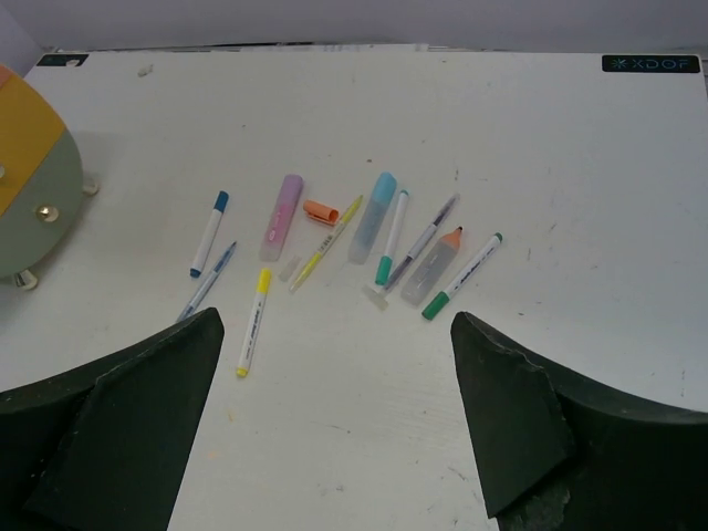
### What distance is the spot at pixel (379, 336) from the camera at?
Around 44.2 centimetres.

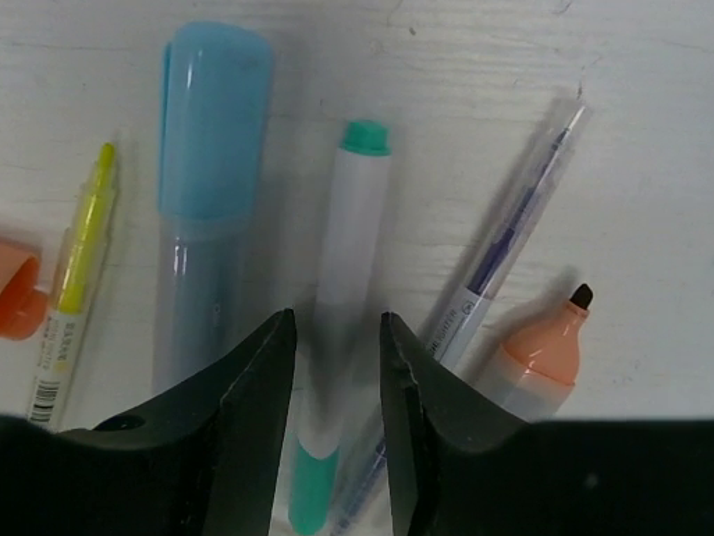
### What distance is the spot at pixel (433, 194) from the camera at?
Around 14.2 centimetres.

